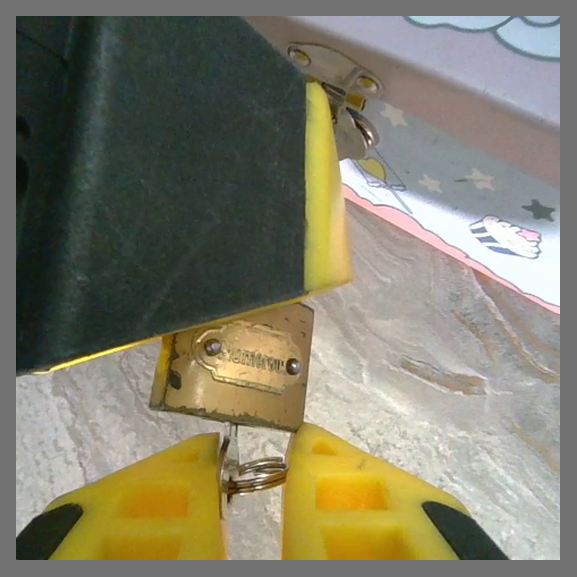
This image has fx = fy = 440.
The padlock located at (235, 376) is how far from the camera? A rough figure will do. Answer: about 8 centimetres
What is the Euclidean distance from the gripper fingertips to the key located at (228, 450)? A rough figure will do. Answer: about 1 centimetre
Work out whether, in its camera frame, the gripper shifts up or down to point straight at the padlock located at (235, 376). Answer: up
